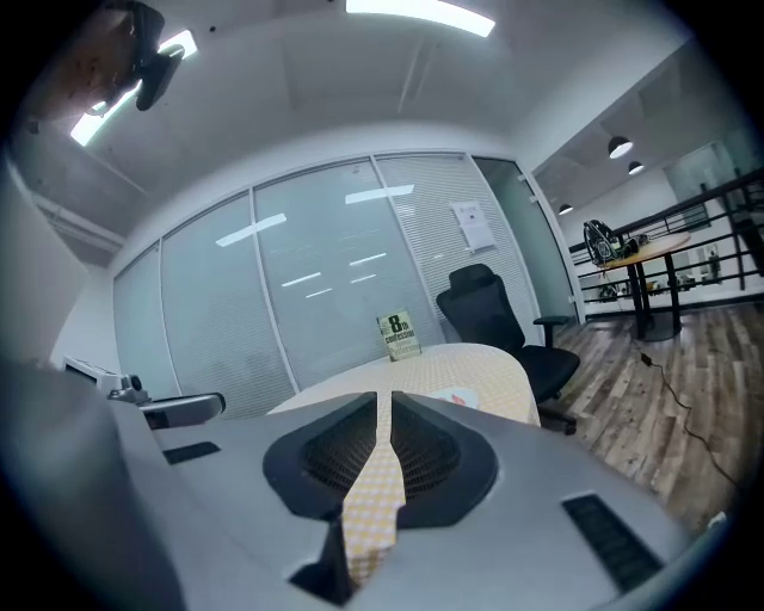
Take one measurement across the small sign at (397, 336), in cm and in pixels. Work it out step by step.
Physical span ≈ 16.1 cm
Opposite edges: (383, 341), (413, 331)
Apparent span = √((413 − 383)² + (341 − 331)²) = 32 px
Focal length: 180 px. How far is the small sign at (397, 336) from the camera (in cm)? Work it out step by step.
Distance = focal length × physical span ÷ apparent span = 180 × 16.1 ÷ 32 = 90.6 cm
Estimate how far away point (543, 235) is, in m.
1.734
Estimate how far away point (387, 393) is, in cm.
56.9
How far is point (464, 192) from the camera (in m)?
1.474
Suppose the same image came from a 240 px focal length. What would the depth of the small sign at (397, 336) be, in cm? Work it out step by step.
Distance = focal length × physical span ÷ apparent span = 240 × 16.1 ÷ 32 = 120.8 cm
